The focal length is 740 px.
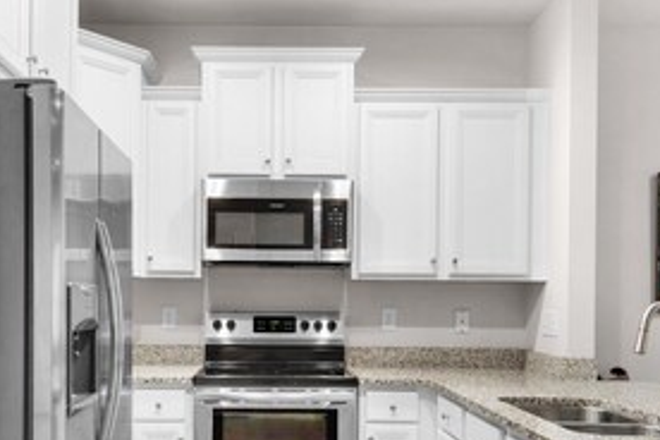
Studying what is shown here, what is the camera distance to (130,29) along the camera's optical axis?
13.4 feet

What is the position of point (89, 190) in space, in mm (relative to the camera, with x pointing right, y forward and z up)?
(-620, 1884, 73)

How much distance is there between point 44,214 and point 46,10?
1084mm

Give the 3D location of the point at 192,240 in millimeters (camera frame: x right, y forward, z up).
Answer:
(-694, 3672, -109)

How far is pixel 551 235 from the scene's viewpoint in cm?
371

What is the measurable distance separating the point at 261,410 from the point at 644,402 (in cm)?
157

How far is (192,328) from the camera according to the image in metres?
3.92

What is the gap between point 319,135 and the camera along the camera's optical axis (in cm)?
371

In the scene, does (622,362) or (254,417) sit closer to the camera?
(254,417)

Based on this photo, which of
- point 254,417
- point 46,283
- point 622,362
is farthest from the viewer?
point 622,362

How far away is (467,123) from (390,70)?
597mm

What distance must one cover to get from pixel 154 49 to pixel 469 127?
175cm

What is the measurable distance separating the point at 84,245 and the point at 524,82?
3.00 metres

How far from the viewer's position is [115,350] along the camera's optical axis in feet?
7.02

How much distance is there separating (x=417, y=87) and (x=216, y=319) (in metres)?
1.63

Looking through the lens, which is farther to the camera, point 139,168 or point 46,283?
point 139,168

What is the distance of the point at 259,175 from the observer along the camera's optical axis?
366 cm

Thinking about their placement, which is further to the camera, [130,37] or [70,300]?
[130,37]

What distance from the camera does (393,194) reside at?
377 cm

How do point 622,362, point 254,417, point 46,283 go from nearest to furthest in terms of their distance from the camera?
point 46,283, point 254,417, point 622,362

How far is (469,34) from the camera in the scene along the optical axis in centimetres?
421

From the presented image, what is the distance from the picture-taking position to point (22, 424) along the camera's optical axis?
1.56 meters

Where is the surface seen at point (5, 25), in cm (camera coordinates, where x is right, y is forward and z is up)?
(-88, 203, 52)
